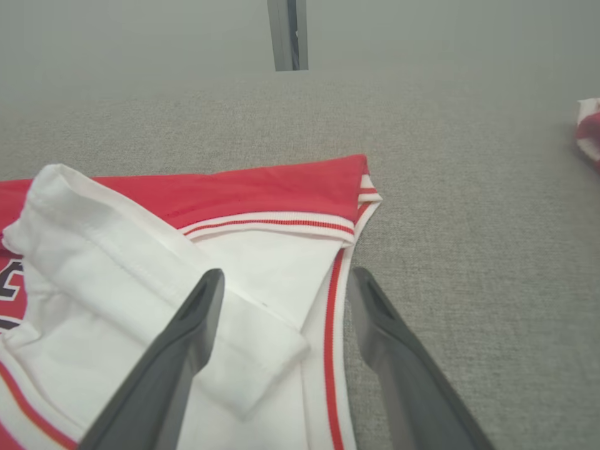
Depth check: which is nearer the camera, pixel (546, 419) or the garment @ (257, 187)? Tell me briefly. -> Pixel (546, 419) is closer to the camera.
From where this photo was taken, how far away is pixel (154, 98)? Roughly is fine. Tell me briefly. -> Its depth is about 0.31 m.
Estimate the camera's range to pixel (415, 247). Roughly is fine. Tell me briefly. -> 0.16 m or so.
